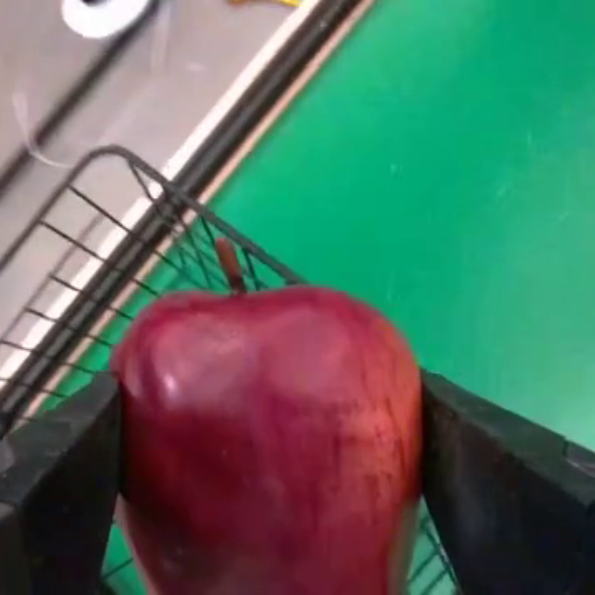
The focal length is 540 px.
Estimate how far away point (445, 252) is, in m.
0.337
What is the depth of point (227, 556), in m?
0.088
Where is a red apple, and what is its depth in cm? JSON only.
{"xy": [268, 374], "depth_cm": 8.7}
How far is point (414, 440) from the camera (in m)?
0.091
